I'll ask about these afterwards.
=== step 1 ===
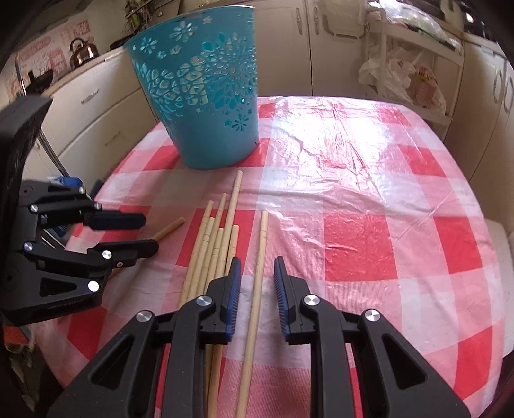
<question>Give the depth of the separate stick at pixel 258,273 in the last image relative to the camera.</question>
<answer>Approximately 12.9 cm</answer>
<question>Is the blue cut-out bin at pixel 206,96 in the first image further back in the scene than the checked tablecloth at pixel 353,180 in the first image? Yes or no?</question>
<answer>No</answer>
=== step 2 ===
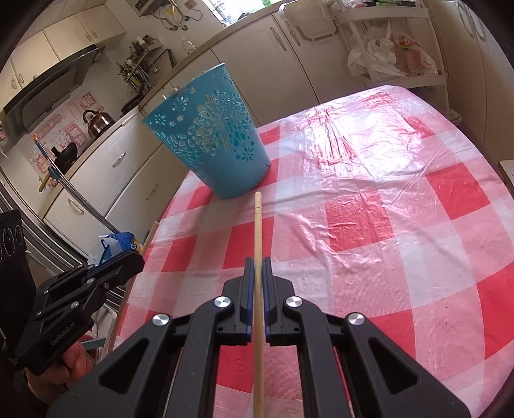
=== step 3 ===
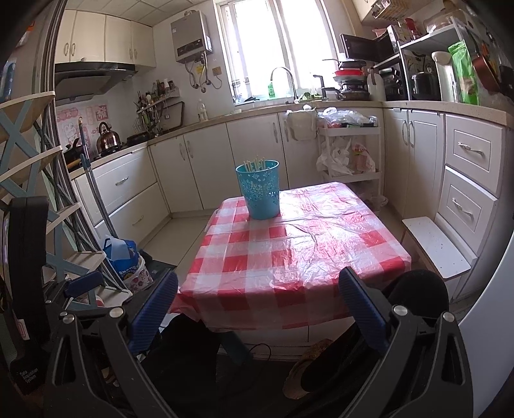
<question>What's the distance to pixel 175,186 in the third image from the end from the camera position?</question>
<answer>Approximately 19.9 cm</answer>
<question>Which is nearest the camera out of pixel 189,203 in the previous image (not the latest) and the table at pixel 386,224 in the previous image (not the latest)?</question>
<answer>The table at pixel 386,224 in the previous image (not the latest)</answer>
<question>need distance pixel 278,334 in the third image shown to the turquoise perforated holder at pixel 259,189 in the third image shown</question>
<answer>Approximately 53.9 cm</answer>
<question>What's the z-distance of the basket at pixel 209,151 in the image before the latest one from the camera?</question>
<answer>Approximately 21.4 cm</answer>
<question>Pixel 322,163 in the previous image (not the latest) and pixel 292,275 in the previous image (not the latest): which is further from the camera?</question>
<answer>Pixel 322,163 in the previous image (not the latest)</answer>
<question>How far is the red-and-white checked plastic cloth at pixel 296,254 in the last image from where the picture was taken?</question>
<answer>Approximately 44.0 cm</answer>
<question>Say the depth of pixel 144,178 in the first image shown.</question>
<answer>Approximately 21.8 cm</answer>
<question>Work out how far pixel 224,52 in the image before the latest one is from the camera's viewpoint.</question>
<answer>Approximately 76.1 cm</answer>
